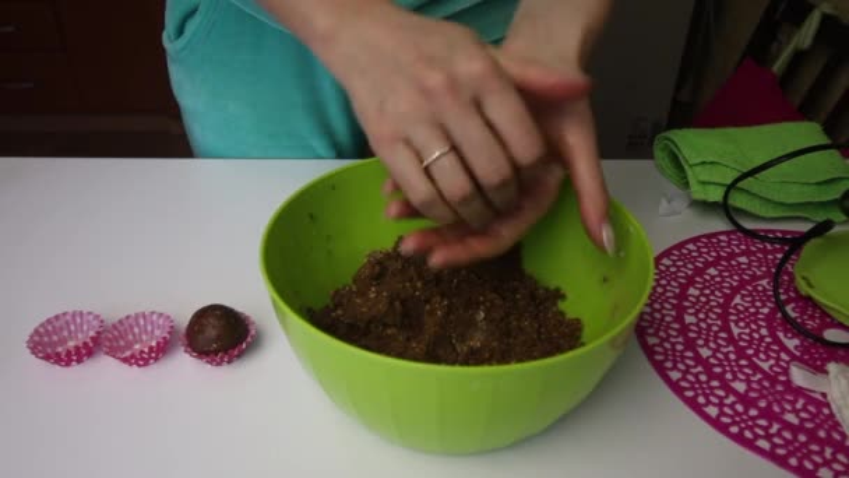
Question: Any idea how wide the rolled chocolate ball is? (Unit: cm) Reply in plain English.
Answer: About 4.0 cm.

Question: longest dimension the polka dot cupcake liner @ (66,337)
(Unit: cm) Reply in plain English.
Answer: About 5.2 cm.

Question: Find the depth of the rolled chocolate ball. (Unit: cm) Reply in plain English.
Answer: The depth is 66.3 cm.

